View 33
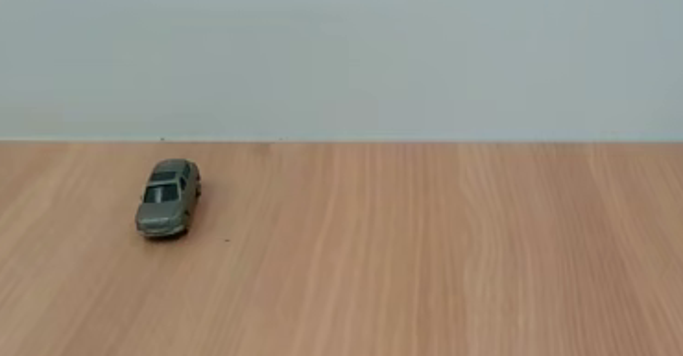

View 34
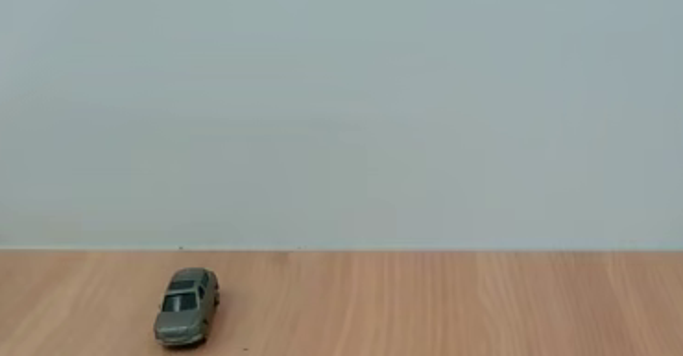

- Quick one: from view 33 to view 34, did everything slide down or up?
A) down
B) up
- A
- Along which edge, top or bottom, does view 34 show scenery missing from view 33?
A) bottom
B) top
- B
